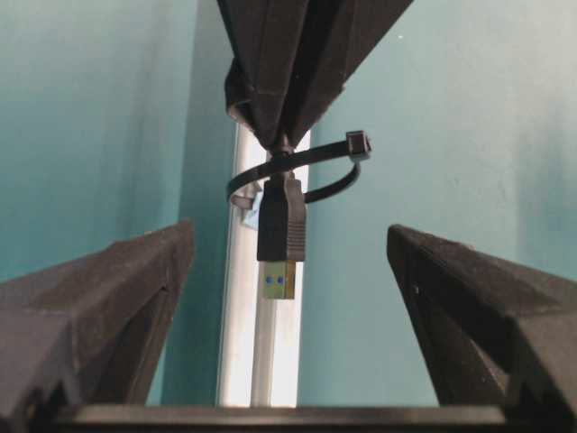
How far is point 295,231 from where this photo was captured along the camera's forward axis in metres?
0.187

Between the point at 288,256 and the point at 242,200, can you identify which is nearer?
the point at 288,256

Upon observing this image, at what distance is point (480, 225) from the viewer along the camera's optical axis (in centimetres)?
27.7

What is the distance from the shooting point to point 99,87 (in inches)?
9.95

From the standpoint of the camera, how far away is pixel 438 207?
10.83 inches

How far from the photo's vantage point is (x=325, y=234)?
26.3cm

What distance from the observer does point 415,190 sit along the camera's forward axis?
27.4cm

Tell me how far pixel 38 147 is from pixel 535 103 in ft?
0.793

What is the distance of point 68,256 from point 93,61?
8.7 cm

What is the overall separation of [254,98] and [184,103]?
96 millimetres

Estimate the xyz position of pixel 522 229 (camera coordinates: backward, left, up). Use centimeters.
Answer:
(-28.1, -12.0, -0.8)

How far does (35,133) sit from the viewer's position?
24.4 cm

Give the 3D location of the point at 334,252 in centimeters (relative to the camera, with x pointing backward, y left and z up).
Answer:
(-26.2, -2.5, -1.8)

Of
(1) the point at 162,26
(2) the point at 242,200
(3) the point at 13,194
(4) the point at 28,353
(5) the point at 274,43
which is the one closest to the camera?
(4) the point at 28,353

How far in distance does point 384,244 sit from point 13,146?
0.169m

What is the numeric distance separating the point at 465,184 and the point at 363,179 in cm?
5.2

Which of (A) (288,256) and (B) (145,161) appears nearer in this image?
(A) (288,256)

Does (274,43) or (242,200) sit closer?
(274,43)

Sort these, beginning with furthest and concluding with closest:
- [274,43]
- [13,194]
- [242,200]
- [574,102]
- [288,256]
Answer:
[574,102] > [13,194] > [242,200] > [288,256] > [274,43]

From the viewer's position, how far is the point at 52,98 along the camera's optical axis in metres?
0.248

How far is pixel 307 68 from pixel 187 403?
14.8cm

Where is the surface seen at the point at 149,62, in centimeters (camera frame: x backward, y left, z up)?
(-25.9, 5.8, 6.8)

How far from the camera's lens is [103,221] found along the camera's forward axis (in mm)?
244
